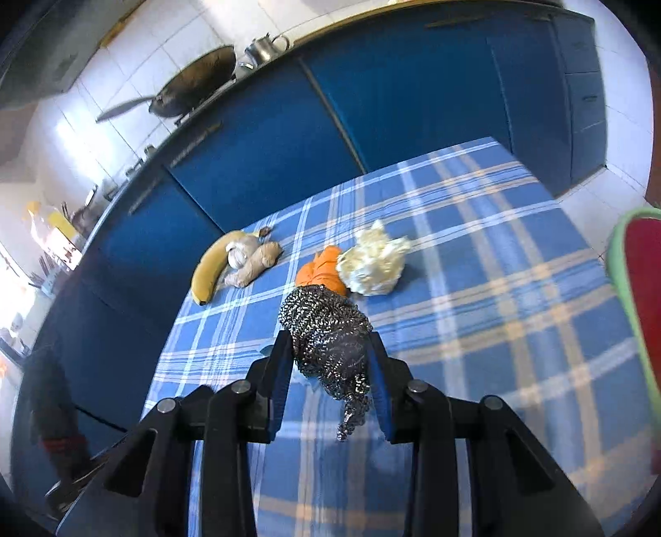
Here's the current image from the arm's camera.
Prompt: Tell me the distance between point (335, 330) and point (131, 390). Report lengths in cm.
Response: ~89.8 cm

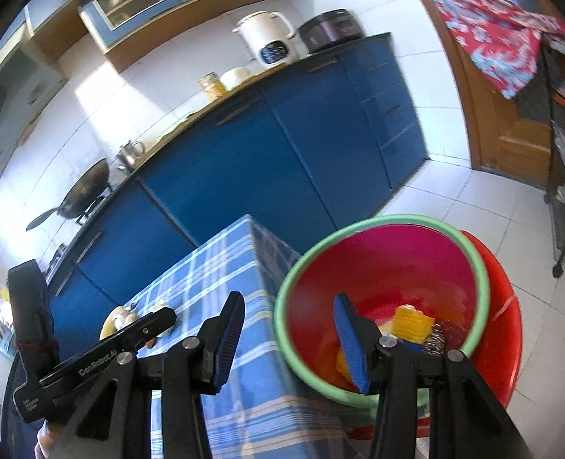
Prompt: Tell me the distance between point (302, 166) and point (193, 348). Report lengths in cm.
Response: ~80.5 cm

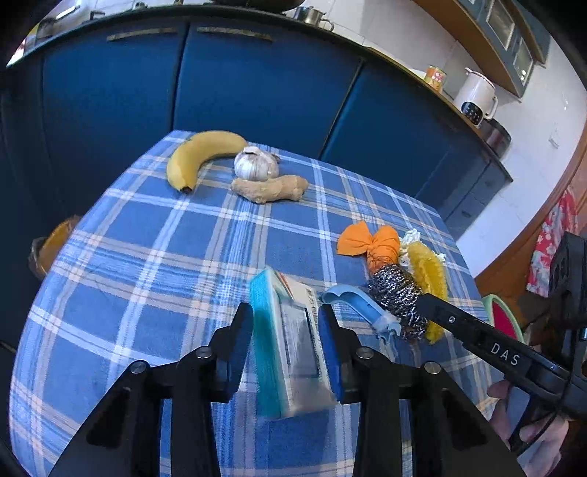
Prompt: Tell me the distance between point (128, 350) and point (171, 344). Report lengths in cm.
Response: ~3.2 cm

